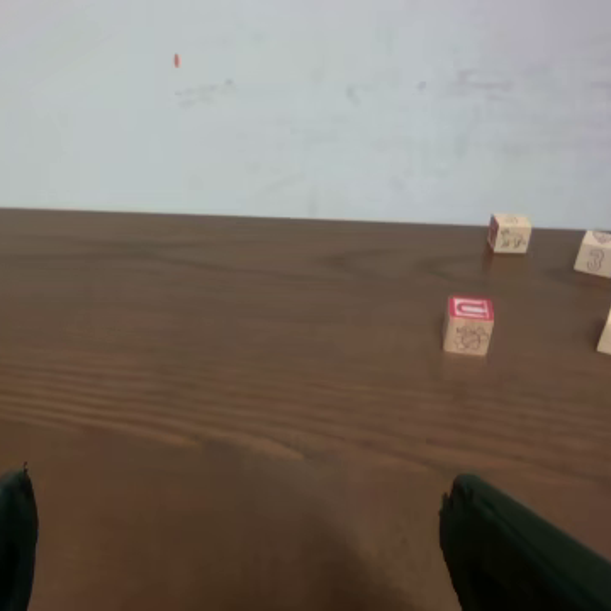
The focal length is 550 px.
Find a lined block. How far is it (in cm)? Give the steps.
Location: (467, 323)
Endpoints: (466, 354), (471, 297)
Size in pixels = √((471 - 466)² + (354 - 297)²) = 57 px
Actual size ≈ 4.1 cm
Distance from the camera = focal length · actual size / size in pixels = 550 · 4.1 / 57 = 39.6 cm
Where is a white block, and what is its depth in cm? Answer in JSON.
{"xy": [510, 226], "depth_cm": 51.0}
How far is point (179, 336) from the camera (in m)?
0.43
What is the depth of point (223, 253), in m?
0.55
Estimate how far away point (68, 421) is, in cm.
35.0
